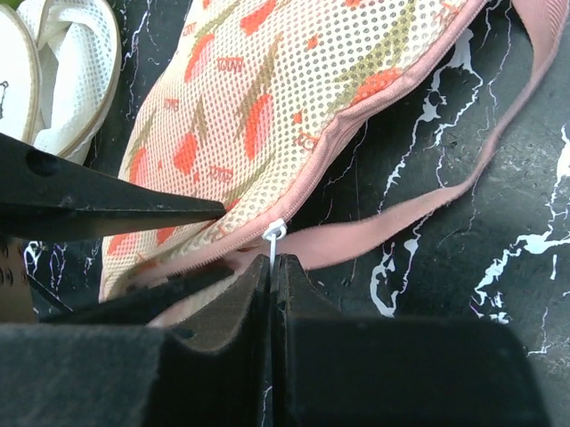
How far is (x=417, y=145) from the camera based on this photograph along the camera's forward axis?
7.79 inches

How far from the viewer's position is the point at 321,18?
15.7 centimetres

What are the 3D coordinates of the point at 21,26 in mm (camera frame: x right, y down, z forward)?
(-216, -154, 321)

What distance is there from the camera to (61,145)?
30.8 cm

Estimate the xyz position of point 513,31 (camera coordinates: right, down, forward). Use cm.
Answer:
(10.6, -8.4, 17.5)

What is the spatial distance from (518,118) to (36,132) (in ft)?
1.134

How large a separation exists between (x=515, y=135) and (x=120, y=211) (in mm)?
171

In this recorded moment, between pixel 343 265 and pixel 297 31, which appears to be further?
pixel 343 265

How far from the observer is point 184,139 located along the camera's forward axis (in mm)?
197

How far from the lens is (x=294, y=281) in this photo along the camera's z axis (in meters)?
0.109

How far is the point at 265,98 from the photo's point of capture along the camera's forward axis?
0.555 ft

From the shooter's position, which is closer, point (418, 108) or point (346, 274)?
point (418, 108)

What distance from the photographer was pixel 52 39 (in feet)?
1.056

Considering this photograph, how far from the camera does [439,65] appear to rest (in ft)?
0.630

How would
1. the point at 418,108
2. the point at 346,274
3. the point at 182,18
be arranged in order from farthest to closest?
1. the point at 182,18
2. the point at 346,274
3. the point at 418,108

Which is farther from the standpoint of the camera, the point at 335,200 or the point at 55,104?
the point at 55,104

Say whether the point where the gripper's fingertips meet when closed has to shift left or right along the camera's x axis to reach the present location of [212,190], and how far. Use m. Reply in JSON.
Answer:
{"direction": "left", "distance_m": 0.029}

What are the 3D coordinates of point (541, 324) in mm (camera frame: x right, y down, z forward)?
(116, 50, 170)

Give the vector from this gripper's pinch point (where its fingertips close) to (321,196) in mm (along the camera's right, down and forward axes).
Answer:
(26, -29, 76)

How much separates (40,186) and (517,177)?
18.6 cm

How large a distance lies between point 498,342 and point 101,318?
0.351 feet

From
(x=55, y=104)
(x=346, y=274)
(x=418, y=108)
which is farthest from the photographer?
(x=55, y=104)

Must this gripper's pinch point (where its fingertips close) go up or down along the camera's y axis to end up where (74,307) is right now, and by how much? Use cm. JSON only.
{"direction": "down", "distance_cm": 6.6}

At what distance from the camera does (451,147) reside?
18.9 cm

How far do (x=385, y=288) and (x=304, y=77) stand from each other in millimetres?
117

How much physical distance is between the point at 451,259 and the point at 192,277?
0.126 metres

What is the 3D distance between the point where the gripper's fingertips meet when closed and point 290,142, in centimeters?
4.8
